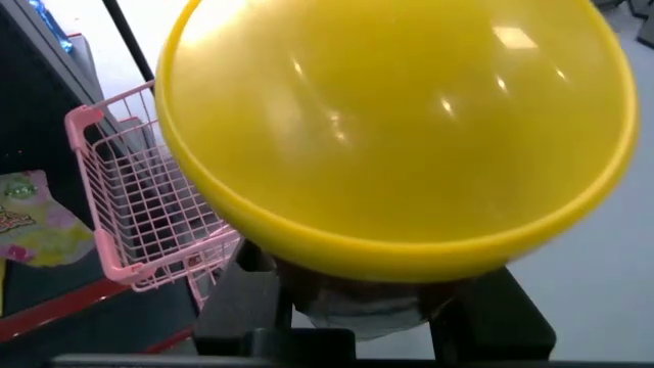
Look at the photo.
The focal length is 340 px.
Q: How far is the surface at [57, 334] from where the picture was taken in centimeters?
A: 89.6cm
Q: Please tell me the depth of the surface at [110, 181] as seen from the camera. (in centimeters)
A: 56.0cm
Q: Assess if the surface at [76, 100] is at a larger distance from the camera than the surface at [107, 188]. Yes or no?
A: Yes
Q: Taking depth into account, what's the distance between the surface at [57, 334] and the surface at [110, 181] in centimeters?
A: 62.2cm
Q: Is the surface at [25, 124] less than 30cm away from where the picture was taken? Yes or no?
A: No
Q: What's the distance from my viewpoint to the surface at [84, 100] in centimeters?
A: 66.5cm
